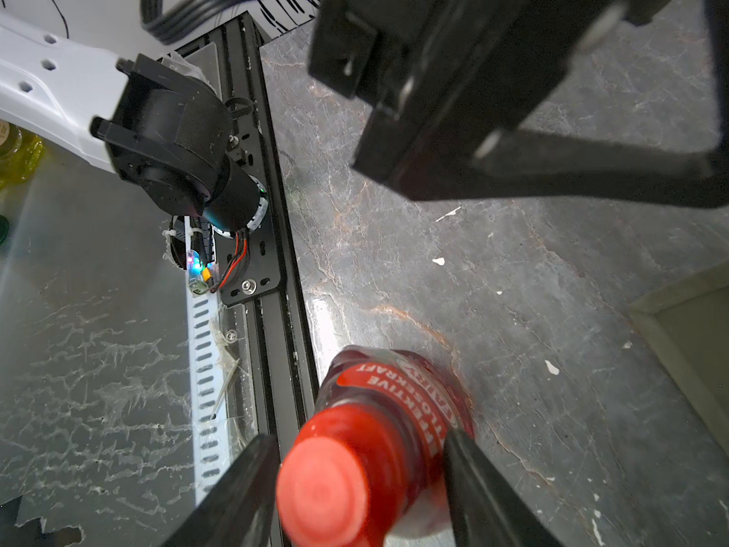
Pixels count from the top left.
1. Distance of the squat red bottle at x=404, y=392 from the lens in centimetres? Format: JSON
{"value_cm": 10.5}
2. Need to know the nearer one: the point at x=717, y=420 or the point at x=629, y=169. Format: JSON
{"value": "point at x=629, y=169"}
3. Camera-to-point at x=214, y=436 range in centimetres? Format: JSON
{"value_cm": 28.4}
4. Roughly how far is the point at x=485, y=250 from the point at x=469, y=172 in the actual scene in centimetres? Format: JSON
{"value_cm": 22.5}
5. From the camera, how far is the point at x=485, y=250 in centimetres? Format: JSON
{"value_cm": 27.3}
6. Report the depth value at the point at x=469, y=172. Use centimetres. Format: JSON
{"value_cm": 6.4}
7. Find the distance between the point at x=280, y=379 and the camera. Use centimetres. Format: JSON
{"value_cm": 28.8}
